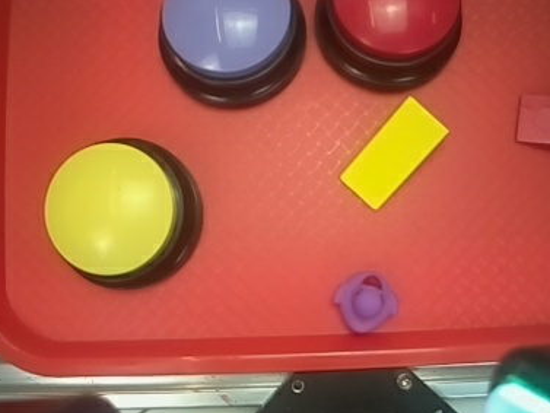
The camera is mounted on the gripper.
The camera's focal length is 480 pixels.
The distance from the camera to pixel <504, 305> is 276 mm.
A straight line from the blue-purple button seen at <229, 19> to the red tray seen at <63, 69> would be 115 mm long.
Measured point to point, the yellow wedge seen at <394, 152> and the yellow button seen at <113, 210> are 158 mm apart.
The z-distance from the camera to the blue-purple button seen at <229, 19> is 272 mm.
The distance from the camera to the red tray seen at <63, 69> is 311 mm.
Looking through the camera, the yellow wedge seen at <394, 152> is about 277 mm away.
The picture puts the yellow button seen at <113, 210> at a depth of 258 mm.
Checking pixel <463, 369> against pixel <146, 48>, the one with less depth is pixel <463, 369>.
